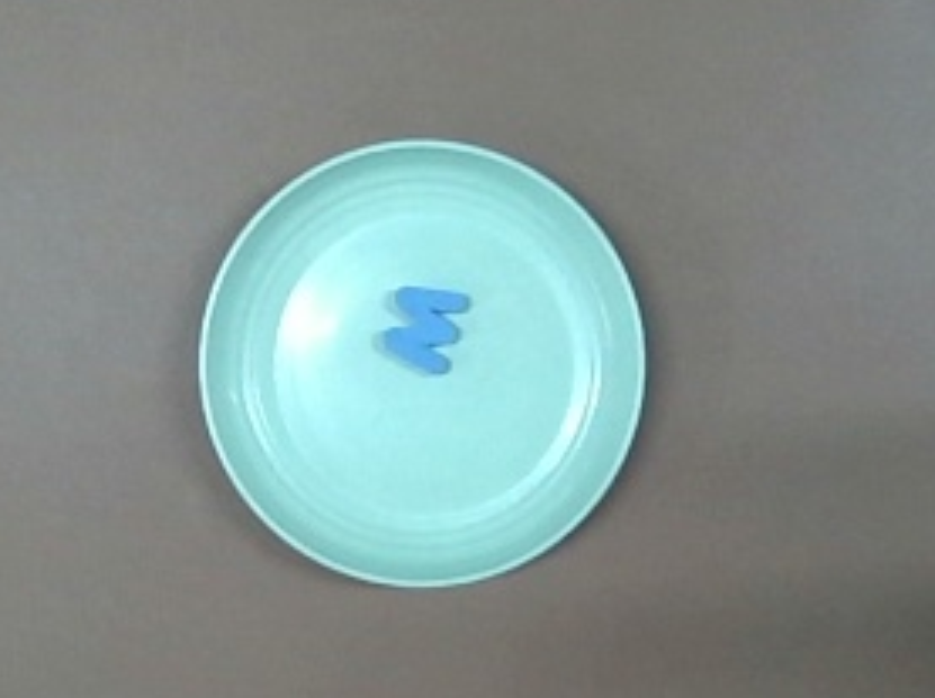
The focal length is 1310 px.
**Any idea how wide the pale mint green round plate at pixel (x=568, y=473) is?**
about 7.9 in

**For this image, determine the depth of the pale mint green round plate at pixel (x=568, y=473).**
about 23.6 in

